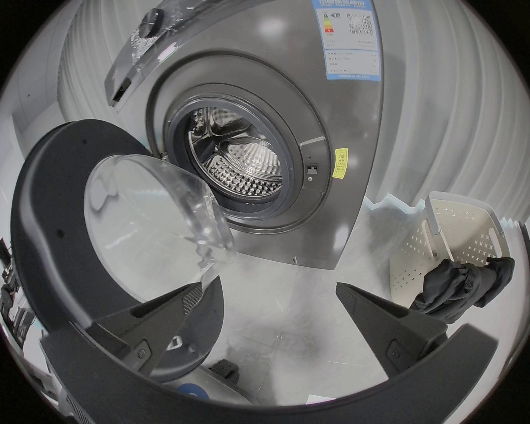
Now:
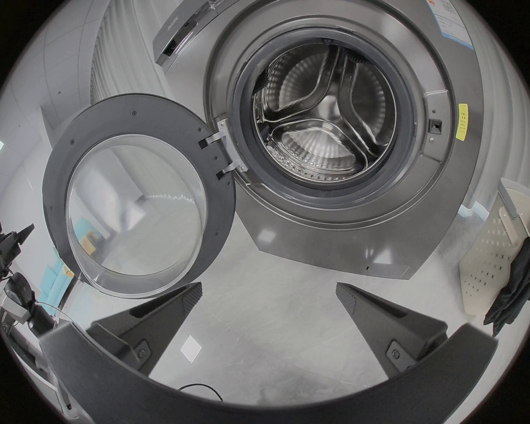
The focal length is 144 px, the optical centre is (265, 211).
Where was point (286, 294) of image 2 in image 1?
[234, 279]
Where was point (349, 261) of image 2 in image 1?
[278, 254]
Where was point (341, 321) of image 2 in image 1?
[275, 301]
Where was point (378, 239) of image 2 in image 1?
[291, 241]
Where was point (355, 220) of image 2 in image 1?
[268, 228]
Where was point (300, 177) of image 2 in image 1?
[227, 191]
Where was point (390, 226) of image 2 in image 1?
[296, 234]
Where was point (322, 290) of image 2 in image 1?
[262, 276]
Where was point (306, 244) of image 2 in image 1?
[243, 241]
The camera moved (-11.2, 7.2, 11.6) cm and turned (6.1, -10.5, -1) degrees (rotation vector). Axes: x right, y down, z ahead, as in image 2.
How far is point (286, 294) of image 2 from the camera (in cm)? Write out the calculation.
Match in image 1: (234, 279)
Lens distortion: too large to triangulate
Depth by eye: about 47.9 cm
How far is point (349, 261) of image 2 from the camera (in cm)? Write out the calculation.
Match in image 1: (278, 254)
Lens distortion: too large to triangulate
Depth by eye: about 38.4 cm
